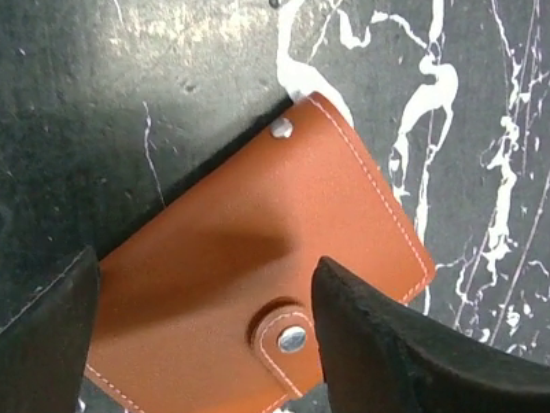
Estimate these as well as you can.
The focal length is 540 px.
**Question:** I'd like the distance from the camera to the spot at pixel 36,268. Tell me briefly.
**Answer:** The spot at pixel 36,268 sits 15.1 centimeters from the camera.

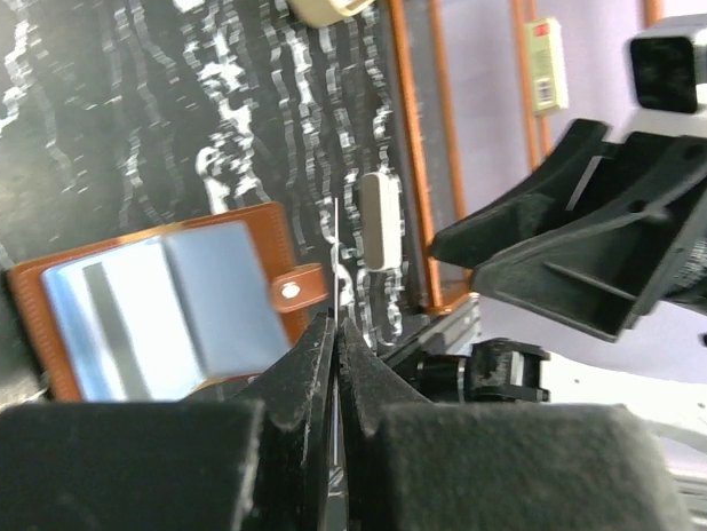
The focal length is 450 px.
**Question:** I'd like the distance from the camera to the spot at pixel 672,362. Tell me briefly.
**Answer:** The spot at pixel 672,362 sits 69.3 centimeters from the camera.

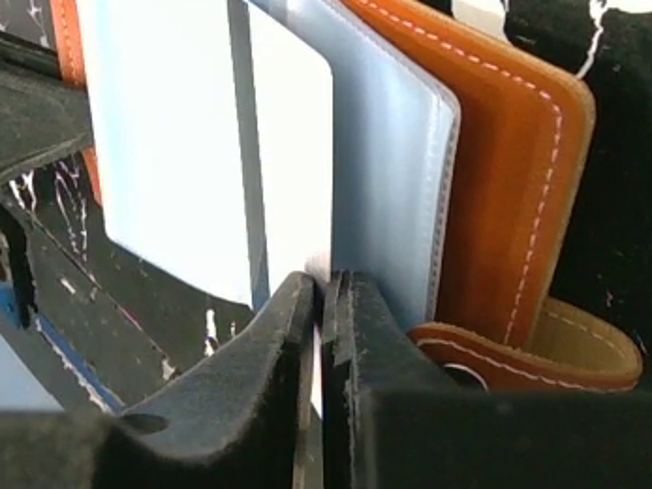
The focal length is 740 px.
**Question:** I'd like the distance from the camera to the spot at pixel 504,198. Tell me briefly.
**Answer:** The spot at pixel 504,198 sits 12.7 centimeters from the camera.

